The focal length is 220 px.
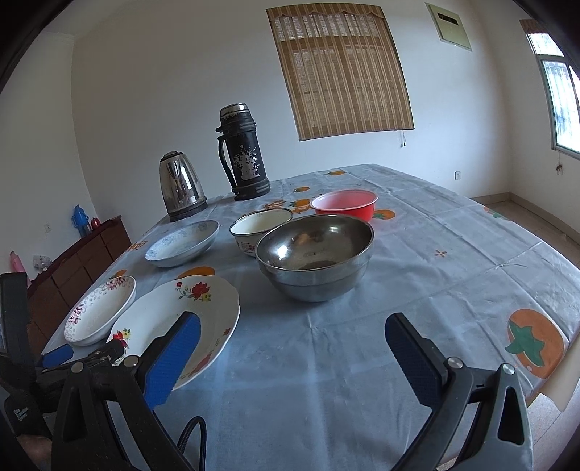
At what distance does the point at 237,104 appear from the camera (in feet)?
1.97

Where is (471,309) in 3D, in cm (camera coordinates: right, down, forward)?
(17.9, 6.0, 16.3)

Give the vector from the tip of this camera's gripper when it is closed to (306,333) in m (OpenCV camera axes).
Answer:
(0.012, 0.043, 0.070)

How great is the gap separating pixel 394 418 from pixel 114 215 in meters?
2.96

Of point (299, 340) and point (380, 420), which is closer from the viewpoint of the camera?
point (380, 420)

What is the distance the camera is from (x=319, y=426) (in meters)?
0.12

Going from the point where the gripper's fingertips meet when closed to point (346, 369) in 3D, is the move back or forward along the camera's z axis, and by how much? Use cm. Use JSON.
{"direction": "forward", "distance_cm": 2.7}

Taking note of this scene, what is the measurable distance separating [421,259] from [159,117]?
235.5 cm

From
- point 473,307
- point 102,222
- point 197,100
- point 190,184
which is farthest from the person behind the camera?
point 102,222

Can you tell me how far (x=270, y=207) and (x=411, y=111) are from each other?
2090 millimetres

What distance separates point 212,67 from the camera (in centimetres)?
141.5

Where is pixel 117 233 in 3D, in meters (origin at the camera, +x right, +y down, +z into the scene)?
(-1.986, -0.183, 1.963)

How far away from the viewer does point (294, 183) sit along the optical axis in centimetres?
79.6

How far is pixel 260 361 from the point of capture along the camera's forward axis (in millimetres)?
179

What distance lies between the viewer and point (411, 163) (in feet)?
6.29

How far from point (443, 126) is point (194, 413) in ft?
9.02

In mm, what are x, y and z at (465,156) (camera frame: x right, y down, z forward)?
(2014, -1083, 1843)

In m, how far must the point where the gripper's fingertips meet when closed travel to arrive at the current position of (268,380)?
0.08

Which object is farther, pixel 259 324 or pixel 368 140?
pixel 368 140

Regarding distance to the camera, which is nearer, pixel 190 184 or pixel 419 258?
pixel 419 258

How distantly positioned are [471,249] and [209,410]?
0.36 m

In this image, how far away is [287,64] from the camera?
1499mm

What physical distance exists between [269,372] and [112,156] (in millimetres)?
2730

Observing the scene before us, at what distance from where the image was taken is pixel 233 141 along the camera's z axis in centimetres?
64.3

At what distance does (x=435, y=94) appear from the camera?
5.097 ft

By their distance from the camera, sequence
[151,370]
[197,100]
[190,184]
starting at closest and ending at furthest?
[151,370] → [190,184] → [197,100]

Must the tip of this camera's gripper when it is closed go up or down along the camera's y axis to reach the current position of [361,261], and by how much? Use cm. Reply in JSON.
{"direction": "up", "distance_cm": 2.6}
